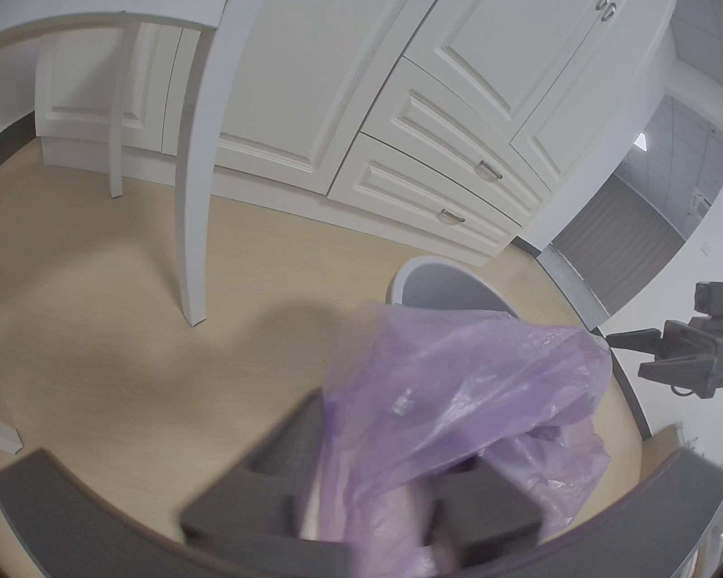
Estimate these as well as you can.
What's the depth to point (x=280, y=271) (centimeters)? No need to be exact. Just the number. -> 45
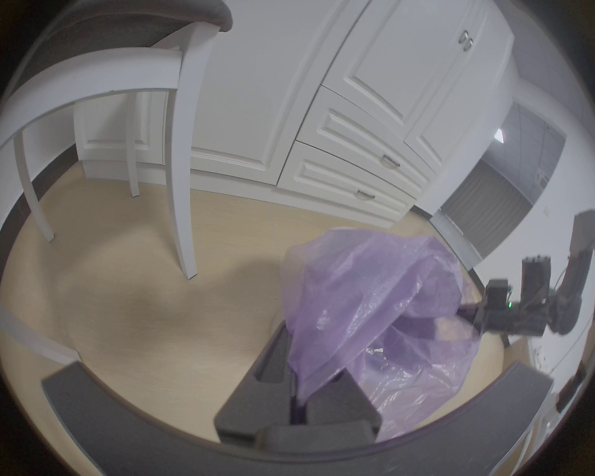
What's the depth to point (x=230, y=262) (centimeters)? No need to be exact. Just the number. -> 39
